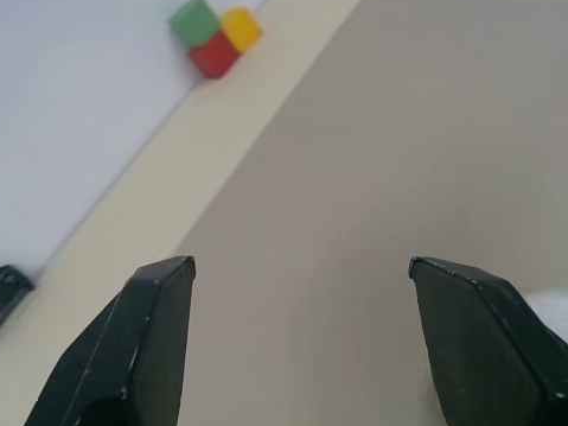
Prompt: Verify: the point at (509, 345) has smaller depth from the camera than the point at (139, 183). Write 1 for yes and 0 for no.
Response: 1

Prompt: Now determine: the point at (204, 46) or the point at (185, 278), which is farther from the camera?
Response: The point at (204, 46)

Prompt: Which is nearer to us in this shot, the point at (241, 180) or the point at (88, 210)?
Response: The point at (241, 180)

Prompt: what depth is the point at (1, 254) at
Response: Approximately 49 cm

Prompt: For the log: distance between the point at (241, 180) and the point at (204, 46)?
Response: Approximately 22 cm

